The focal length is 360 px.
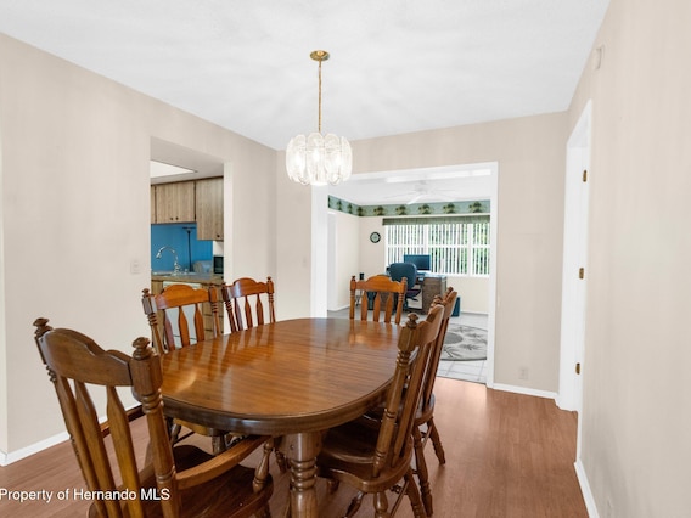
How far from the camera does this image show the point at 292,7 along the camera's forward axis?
1.83 m

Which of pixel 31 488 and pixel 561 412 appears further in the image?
pixel 561 412

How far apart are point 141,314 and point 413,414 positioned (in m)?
2.39

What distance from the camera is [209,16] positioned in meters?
1.90

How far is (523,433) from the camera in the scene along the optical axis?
252 centimetres

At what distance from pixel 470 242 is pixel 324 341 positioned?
21.3ft

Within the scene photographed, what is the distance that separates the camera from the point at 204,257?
5507 millimetres

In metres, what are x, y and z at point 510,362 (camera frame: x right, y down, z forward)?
(1.49, 0.94, 3.31)

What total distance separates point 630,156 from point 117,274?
3.09 metres

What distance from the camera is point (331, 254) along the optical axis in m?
7.48

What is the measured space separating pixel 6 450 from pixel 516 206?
4031 millimetres

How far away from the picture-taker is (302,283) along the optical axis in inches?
169

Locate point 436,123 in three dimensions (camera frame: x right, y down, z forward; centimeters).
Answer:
(85, -128, 345)

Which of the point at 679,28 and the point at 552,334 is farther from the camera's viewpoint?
the point at 552,334

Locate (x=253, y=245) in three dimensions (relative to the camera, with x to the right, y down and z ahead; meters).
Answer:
(-1.02, -0.16, 4.02)

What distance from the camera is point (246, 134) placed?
3.80 metres

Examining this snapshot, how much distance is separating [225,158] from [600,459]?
3.66 metres

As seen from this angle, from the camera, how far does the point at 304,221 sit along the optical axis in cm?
426

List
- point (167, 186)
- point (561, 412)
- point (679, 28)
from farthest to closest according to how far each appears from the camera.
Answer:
point (167, 186) → point (561, 412) → point (679, 28)

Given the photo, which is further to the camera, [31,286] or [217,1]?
[31,286]

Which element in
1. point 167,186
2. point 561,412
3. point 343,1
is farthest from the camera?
point 167,186

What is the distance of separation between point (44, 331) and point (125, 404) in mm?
2136

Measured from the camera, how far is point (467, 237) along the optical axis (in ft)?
25.7
